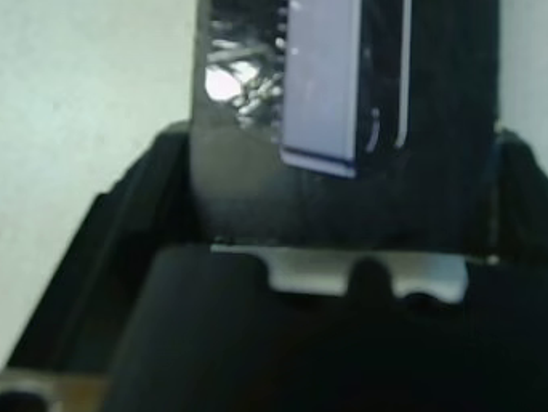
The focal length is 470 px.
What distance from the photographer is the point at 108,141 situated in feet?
0.369

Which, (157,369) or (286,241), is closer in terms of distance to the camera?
(157,369)

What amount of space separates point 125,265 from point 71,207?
4.0 cm

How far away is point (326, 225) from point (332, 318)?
0.119 feet

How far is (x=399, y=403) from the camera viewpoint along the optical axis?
0.045m

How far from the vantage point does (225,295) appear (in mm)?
55

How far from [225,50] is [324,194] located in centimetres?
3.6

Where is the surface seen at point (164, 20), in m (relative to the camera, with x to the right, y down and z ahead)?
(-0.026, -0.045, 0.115)

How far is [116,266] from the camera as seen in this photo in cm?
7.7

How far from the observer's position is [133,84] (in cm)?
11.4

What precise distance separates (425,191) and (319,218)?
2.1 centimetres

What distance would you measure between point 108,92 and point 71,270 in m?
0.052

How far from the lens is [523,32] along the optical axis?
0.115 meters

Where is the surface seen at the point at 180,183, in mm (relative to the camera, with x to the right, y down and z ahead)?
(-18, -4, 94)

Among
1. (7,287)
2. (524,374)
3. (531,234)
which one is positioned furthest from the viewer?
(7,287)

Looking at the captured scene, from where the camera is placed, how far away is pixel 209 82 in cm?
9.6

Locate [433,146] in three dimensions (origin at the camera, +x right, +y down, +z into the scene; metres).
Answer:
(0.030, -0.011, 0.087)

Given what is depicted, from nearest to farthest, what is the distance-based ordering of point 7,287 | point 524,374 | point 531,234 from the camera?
point 524,374
point 531,234
point 7,287

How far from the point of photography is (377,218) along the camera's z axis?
0.283 feet

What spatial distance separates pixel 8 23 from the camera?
4.53 inches

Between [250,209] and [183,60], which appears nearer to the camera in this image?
[250,209]

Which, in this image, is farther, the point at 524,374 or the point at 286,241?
the point at 286,241

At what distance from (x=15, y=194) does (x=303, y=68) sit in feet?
0.228
